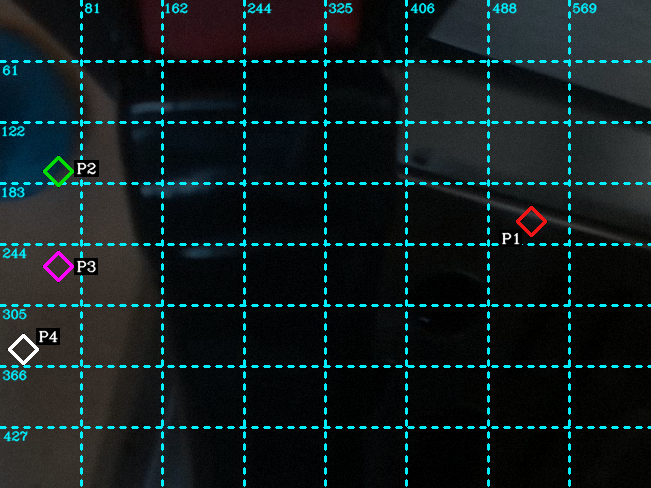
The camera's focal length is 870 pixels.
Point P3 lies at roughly 27.2 centimetres from the camera.
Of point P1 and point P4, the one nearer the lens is point P1.
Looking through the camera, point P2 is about 24.7 centimetres away.
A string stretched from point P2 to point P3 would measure 3.8 centimetres.
